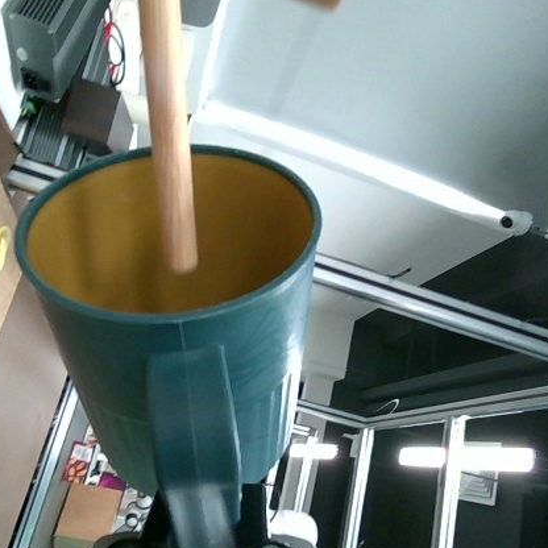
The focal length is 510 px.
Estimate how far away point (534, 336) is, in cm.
88.9
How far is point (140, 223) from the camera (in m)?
0.170
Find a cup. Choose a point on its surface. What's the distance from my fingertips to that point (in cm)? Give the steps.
Where the fingertips would meet: pixel (212, 510), depth ≈ 16.4 cm
Cup: pixel (182, 364), depth ≈ 10.9 cm
Forward = object depth - fingertip depth = 10.9 - 16.4 = -5.5 cm
Right of the fingertips ≈ -0.3 cm
Down from the fingertips ≈ -5.2 cm
Straight-line distance = √(forward² + right² + down²) = √((-5.5)² + (-0.3)² + (-5.2)²) = 7.6 cm
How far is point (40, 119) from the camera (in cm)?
77.0
